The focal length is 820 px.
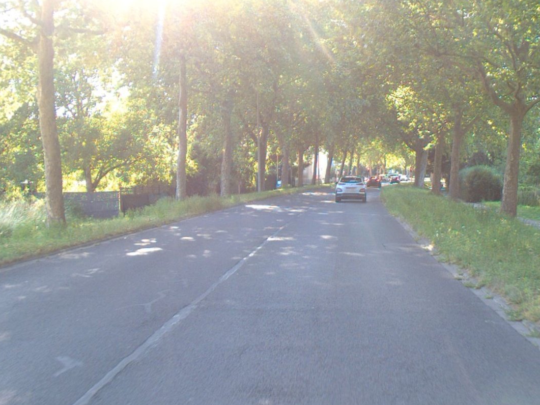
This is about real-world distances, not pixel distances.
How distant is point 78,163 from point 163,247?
34.7m

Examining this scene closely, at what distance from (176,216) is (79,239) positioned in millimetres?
10415

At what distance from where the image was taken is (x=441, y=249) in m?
16.8

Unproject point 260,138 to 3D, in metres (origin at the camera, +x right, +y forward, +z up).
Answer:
(-0.74, 67.48, 5.02)

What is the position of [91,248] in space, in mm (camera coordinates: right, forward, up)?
(-3720, 17787, -917)

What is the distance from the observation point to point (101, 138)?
52191 millimetres

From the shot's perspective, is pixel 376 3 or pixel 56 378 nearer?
pixel 56 378

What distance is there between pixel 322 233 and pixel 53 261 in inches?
354

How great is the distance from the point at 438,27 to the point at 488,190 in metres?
47.1

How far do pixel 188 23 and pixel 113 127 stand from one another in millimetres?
35302

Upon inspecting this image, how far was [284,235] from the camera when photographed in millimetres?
21717

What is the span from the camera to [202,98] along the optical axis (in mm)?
46959

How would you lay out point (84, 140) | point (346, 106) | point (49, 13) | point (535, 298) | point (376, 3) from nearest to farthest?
point (535, 298), point (49, 13), point (376, 3), point (84, 140), point (346, 106)

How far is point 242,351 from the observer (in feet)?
24.5

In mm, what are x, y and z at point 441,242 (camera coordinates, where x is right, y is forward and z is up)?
(3571, 16937, -811)

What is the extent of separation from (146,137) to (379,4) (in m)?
28.0

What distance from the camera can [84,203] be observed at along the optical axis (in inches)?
2125

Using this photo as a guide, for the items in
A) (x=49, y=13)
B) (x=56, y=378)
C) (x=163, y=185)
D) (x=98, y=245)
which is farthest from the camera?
(x=163, y=185)

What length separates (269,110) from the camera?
67796 mm

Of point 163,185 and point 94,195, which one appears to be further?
point 163,185

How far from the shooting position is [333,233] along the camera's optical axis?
2247 centimetres

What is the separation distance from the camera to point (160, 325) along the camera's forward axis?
348 inches

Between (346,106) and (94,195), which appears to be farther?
(346,106)
